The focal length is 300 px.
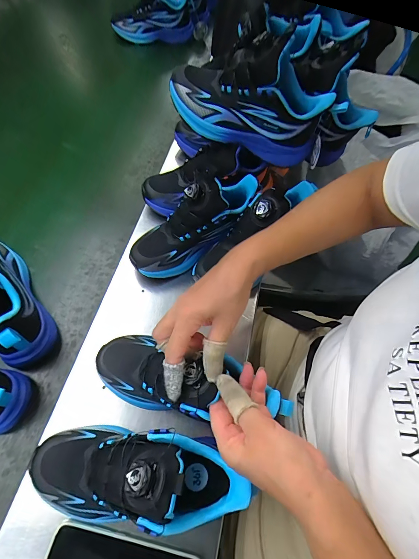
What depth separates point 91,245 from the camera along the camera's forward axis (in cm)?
53.0

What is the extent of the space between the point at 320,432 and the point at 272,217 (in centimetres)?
27.0

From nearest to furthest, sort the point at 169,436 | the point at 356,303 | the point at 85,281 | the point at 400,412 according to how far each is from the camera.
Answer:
the point at 400,412, the point at 169,436, the point at 85,281, the point at 356,303

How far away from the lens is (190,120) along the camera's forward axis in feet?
1.464

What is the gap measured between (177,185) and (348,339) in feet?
1.219

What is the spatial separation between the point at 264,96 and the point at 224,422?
39.5 cm

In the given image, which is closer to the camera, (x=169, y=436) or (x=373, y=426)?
(x=373, y=426)

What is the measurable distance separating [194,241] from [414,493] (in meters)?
0.362

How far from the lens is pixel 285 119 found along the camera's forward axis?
409mm

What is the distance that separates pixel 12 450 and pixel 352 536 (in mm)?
390

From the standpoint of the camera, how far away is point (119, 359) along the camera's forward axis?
370 millimetres

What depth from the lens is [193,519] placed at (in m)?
0.271

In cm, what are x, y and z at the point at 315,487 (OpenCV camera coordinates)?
(7.8, 15.3, 21.9)

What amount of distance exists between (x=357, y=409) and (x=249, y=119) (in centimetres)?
38.6

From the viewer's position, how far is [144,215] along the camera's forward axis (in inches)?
21.65

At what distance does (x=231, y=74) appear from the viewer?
40.6cm

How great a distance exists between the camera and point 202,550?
12.98 inches

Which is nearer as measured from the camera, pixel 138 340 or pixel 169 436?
pixel 169 436

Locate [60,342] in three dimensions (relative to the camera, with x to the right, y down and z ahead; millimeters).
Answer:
(-225, 94, 448)

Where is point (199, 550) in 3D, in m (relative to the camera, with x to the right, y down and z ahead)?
(-0.012, 0.301, 0.330)

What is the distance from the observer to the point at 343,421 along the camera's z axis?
26.6cm

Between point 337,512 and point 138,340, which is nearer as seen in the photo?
point 337,512

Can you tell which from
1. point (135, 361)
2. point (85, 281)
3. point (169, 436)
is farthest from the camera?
point (85, 281)
